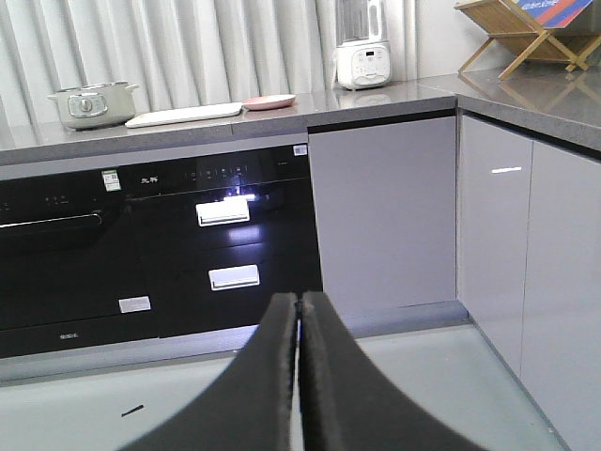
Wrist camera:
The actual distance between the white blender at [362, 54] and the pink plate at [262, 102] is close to 47.2 centimetres.
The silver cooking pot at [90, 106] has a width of 13.8 centimetres.
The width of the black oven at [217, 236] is 57.6 centimetres.
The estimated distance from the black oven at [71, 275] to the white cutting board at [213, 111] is 72.1 centimetres.
